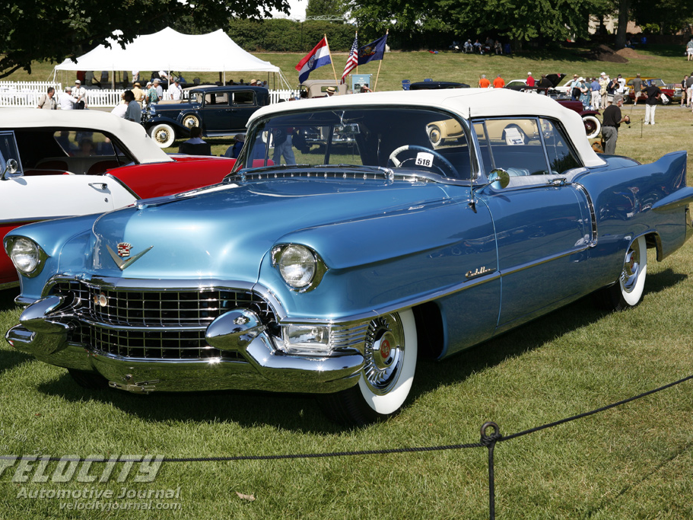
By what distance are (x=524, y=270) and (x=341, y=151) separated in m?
1.31

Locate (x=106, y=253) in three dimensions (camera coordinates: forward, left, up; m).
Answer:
(3.52, 1.13, 0.03)

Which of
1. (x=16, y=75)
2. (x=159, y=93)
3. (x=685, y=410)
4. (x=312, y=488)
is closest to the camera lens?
(x=312, y=488)

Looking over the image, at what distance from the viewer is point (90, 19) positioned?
1026cm

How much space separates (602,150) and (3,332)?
1289cm

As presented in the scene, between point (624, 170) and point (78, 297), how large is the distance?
4049mm

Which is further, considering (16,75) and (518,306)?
(16,75)

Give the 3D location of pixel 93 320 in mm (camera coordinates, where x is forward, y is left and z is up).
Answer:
(3526, 1195, -283)

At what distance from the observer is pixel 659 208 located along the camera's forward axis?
5960 millimetres

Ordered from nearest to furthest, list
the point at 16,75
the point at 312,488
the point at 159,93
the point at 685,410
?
the point at 312,488 → the point at 685,410 → the point at 159,93 → the point at 16,75

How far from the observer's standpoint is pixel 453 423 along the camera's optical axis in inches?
148

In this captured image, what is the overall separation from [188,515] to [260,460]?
0.51 meters

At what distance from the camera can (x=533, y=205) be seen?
4.53 m

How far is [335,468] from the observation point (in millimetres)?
3304

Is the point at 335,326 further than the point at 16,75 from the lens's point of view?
No

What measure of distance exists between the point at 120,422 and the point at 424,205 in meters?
1.91

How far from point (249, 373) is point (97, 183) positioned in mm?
3935

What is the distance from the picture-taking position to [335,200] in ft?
12.6

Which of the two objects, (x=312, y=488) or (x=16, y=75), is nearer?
(x=312, y=488)

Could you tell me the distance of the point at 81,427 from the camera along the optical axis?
12.3 feet

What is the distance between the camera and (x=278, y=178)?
459 cm

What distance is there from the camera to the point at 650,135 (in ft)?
71.5

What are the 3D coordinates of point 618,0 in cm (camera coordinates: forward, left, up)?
(6249, -2244, 2138)
